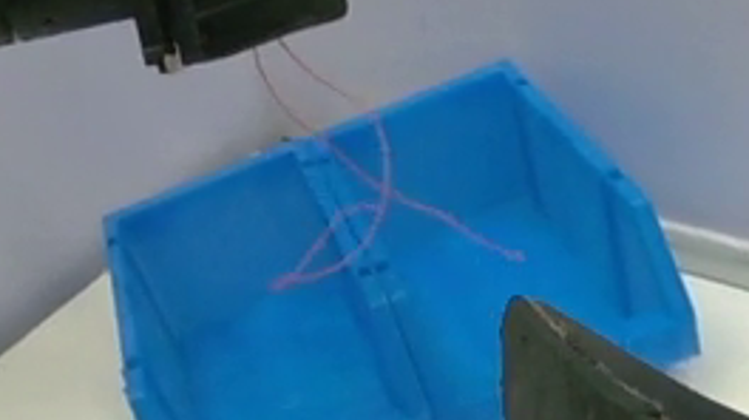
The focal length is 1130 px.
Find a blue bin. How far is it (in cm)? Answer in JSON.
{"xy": [282, 395], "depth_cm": 73.1}
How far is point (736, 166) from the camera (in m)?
0.692
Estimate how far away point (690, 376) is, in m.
0.636
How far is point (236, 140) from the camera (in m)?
1.028
